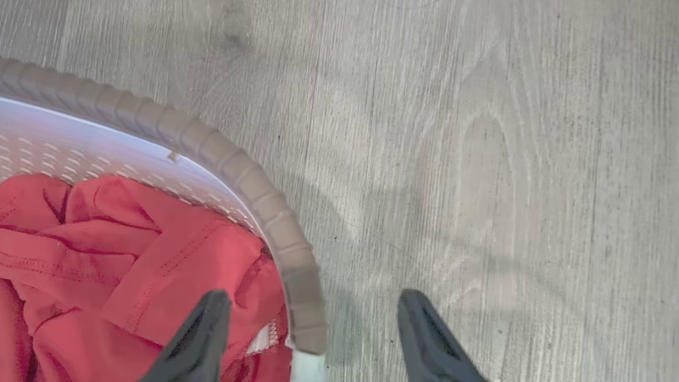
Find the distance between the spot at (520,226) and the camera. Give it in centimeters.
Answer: 27.0 cm
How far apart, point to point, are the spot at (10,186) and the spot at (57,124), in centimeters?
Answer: 8.5 cm
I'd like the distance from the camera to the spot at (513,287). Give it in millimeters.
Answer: 262 mm
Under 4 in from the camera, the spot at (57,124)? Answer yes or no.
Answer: no
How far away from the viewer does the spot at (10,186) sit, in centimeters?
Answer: 20.2 cm
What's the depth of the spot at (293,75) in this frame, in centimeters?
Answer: 28.6 cm
